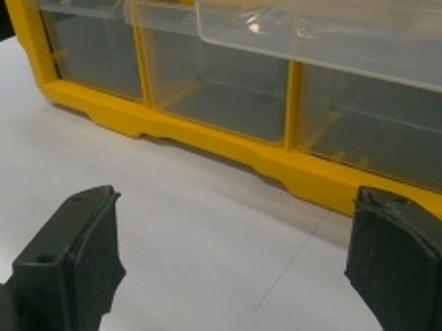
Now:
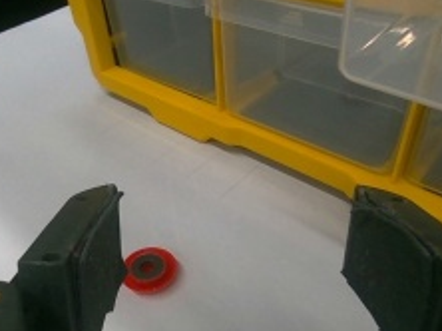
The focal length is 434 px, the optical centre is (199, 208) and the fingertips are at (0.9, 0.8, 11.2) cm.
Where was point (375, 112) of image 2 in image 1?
[277, 103]
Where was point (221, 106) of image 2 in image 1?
[149, 104]
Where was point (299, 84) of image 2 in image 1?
[217, 86]
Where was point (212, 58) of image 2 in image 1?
[136, 62]
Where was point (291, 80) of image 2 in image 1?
[211, 83]
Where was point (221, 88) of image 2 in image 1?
[147, 88]
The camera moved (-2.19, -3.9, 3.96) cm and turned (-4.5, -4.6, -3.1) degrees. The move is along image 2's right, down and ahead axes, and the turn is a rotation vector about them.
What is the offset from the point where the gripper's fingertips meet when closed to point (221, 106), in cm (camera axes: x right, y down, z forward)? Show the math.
In image 1: (149, 104)
Lens distortion: small
Corrected for the turn = (149, 104) rotated by (4.5, 4.6, 3.1) degrees = (190, 66)
Disparity in y = 66 - 106 = -40 px
Pixels from centre = 66 - 208 = -142 px
Depth = (focal length * move down - pixels from centre * move ahead) / disparity = (434 * (-3.9) - (-142) * 3.96) / (-40) = (-1692.6 - (-562.32)) / (-40) = -1130.28 / (-40) = 28.3 cm
Right of the camera = (x - centre x) * depth / focal length = (221 - 199) * 28.3 / 434 = 1.4 cm
Down from the camera = (y - centre y) * depth / focal length = (106 - 208) * 28.3 / 434 = -6.7 cm
From the fingertips = (right, down, depth) - fingertips = (1.4, -6.7, 28.3) - (0.9, 0.8, 11.2) = (0.5, -7.5, 17.1) cm
Between the fingers? no
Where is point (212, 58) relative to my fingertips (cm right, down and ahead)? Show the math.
In image 1: (136, 62)
Lens distortion: small
Corrected for the turn = (136, 62) rotated by (4.5, 4.6, 3.1) degrees = (179, 22)
Disparity in y = 22 - 58 = -36 px
Pixels from centre = 22 - 208 = -186 px
Depth = (focal length * move down - pixels from centre * move ahead) / disparity = (434 * (-3.9) - (-186) * 3.96) / (-36) = (-1692.6 - (-736.56)) / (-36) = -956.04 / (-36) = 26.6 cm
Right of the camera = (x - centre x) * depth / focal length = (212 - 199) * 26.6 / 434 = 0.8 cm
Down from the camera = (y - centre y) * depth / focal length = (58 - 208) * 26.6 / 434 = -9.2 cm
From the fingertips = (right, down, depth) - fingertips = (0.8, -9.2, 26.6) - (0.9, 0.8, 11.2) = (-0.1, -10.0, 15.4) cm
Between the fingers? no
